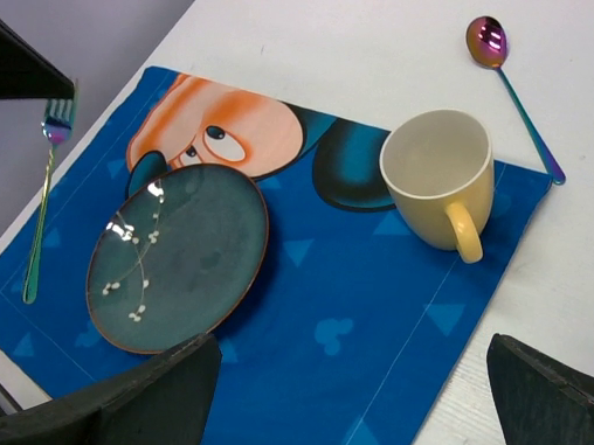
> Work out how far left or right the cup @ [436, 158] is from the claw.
6.8 centimeters to the right to line up with the cup @ [436, 158].
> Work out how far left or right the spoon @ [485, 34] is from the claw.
13.3 centimeters to the right to line up with the spoon @ [485, 34].
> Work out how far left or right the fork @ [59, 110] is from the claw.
26.6 centimeters to the left to line up with the fork @ [59, 110].
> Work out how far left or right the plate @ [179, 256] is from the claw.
18.3 centimeters to the left to line up with the plate @ [179, 256].
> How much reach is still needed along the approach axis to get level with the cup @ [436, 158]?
About 23.5 centimeters, forward only.
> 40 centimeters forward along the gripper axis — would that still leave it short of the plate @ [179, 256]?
No.
